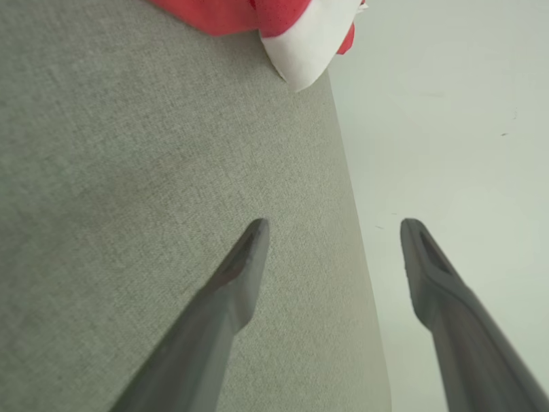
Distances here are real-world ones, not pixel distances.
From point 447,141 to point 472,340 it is 54.5 cm.
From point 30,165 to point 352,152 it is 53.8 cm.
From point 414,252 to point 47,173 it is 11.1 cm.
